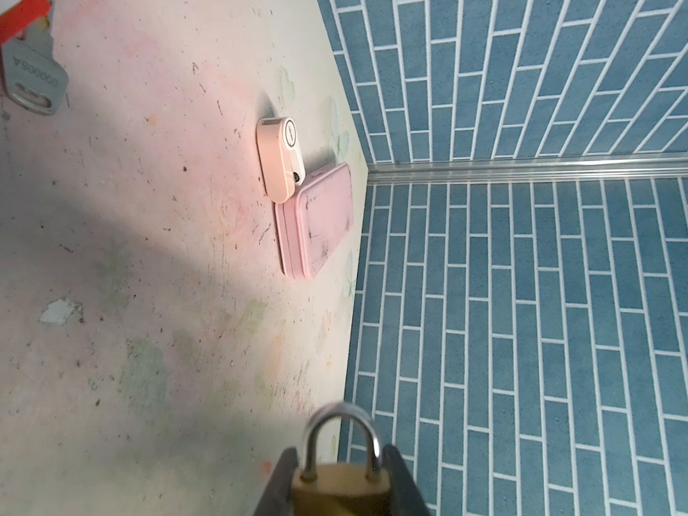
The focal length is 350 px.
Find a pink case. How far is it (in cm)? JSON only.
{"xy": [314, 218], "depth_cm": 35.9}
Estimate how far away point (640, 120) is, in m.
0.59
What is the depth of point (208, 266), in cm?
24.9
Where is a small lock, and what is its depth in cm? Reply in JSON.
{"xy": [341, 493], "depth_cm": 7.2}
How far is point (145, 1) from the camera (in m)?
0.19
